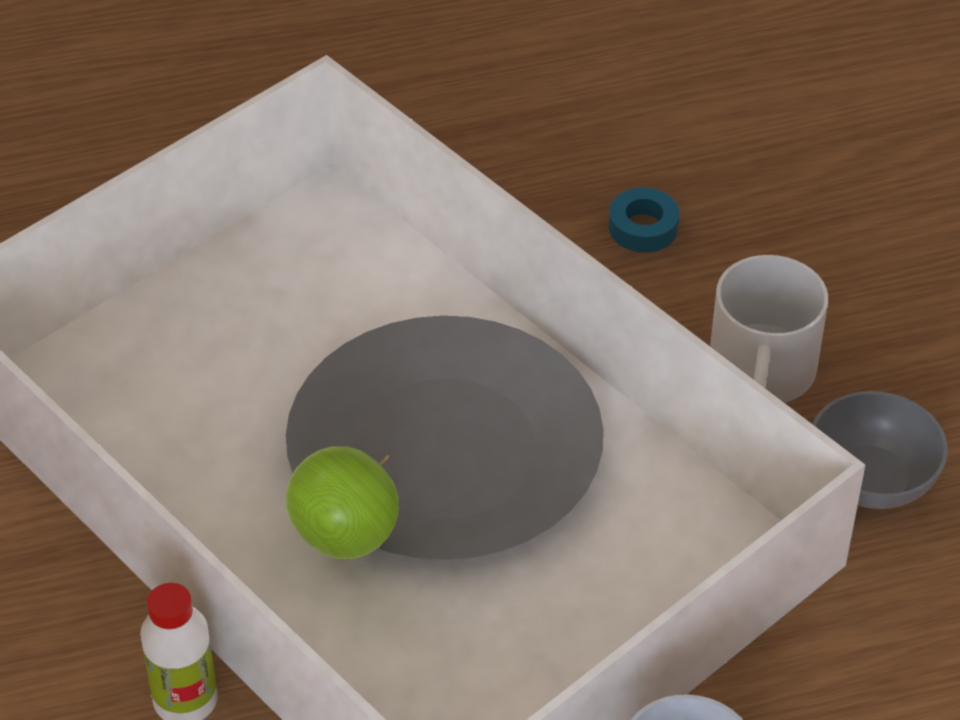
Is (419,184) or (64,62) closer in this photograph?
(419,184)

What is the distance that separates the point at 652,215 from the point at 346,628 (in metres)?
0.50

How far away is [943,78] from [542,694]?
76.7cm

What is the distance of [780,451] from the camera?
1741mm

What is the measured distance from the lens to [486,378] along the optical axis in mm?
1878

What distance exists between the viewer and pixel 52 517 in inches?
70.69

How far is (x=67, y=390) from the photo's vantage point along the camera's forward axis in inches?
73.91

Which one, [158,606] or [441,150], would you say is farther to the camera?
[441,150]

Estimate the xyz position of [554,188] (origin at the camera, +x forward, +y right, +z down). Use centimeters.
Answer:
(203.6, 6.5, -14.9)

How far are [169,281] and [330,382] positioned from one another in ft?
0.62

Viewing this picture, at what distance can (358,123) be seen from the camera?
6.487 feet

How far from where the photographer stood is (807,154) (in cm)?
206.5

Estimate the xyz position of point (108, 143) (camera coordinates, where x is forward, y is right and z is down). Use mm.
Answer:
(2074, -328, -191)

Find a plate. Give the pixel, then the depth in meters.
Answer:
(457, 430), 1.845 meters

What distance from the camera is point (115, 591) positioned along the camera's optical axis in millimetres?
1749

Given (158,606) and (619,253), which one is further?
(619,253)

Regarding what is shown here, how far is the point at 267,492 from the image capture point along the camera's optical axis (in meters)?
1.81

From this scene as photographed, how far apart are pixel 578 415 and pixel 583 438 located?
0.95 inches
